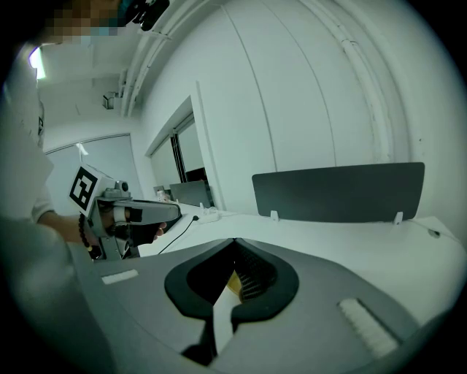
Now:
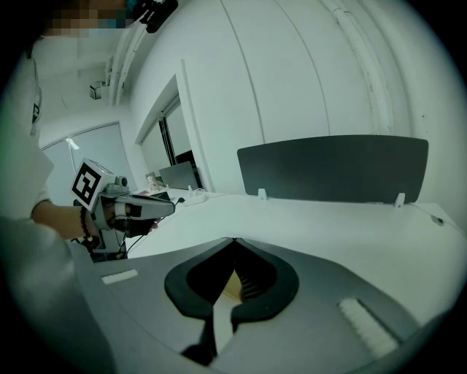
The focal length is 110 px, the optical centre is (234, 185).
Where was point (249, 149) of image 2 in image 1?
[263, 175]
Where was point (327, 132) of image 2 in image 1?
[333, 159]
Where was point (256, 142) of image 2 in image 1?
[268, 166]
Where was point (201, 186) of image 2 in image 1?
[213, 204]
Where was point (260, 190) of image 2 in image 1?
[272, 212]
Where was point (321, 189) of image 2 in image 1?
[327, 211]
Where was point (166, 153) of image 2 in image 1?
[177, 168]
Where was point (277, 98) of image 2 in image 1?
[288, 127]
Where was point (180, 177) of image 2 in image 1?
[191, 193]
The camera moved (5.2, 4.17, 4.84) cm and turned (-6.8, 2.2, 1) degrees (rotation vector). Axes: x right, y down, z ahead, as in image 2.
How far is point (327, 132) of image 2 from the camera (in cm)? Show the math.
Match in image 1: (333, 159)
Lens distortion: too large to triangulate
Depth ≈ 34.9 cm
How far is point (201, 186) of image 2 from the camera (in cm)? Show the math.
Match in image 1: (213, 204)
Lens distortion: small
With the camera's turn undone = (213, 204) rotated by (6.8, -2.2, -1) degrees = (209, 191)
Parallax in x = 209 - 201 = 8 px, too small to triangulate
Depth ≈ 90.1 cm
